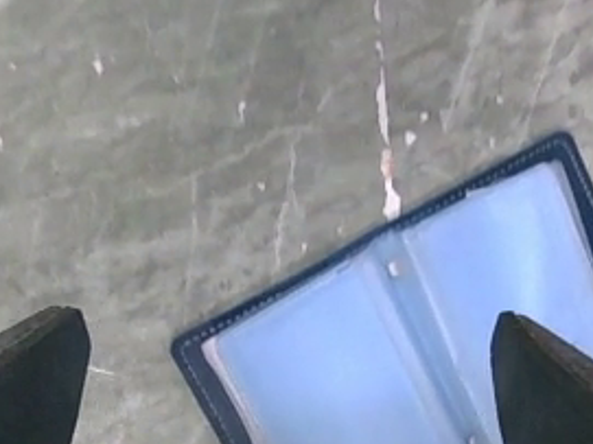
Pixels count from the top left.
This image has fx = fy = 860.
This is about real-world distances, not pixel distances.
<question>Any idea how far the point at [237, 125] is from the point at [419, 230]?</question>
<answer>2.8 in</answer>
<question>Any idea how far the point at [384, 154] is from the point at [311, 259]?</question>
<answer>1.7 in</answer>
<question>Any idea how far the point at [20, 427] is from the point at [49, 88]?</question>
<answer>6.5 in</answer>
<question>Depth-wise, the point at [384, 154] or the point at [20, 427]: which comes first?</question>
<answer>The point at [20, 427]</answer>
<question>So how far away from us is the point at [49, 88] in this picture?</question>
<answer>10.6 in</answer>
<question>If I'm looking through this camera, how far away is the point at [237, 125]?</question>
<answer>11.1 in</answer>
